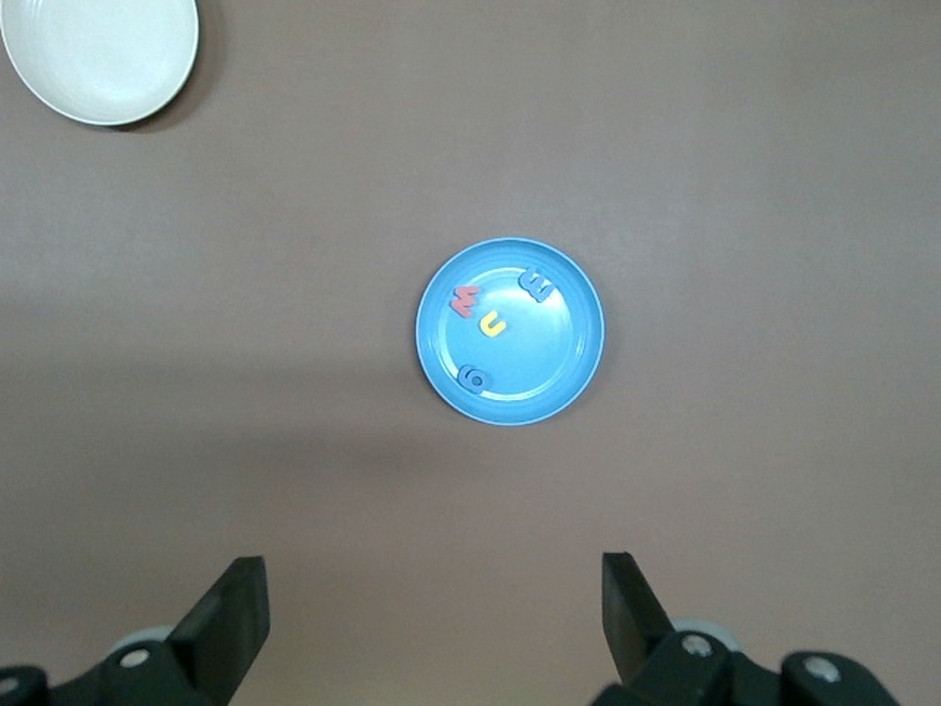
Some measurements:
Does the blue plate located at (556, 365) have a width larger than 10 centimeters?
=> yes
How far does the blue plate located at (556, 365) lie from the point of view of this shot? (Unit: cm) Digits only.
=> 62
